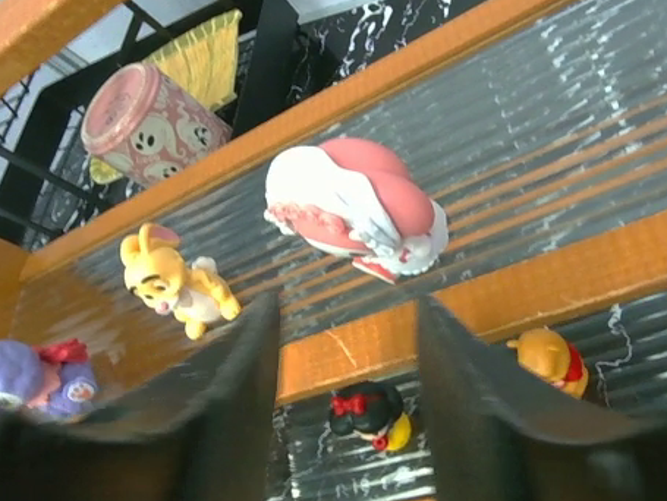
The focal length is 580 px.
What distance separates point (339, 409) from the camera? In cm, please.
29.8 centimeters
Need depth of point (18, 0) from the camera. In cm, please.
13.0 centimeters
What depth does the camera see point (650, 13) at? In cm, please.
20.2 centimeters
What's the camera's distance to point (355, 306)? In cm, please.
21.3 centimeters
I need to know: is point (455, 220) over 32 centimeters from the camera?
no
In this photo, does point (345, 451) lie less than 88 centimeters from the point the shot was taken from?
yes
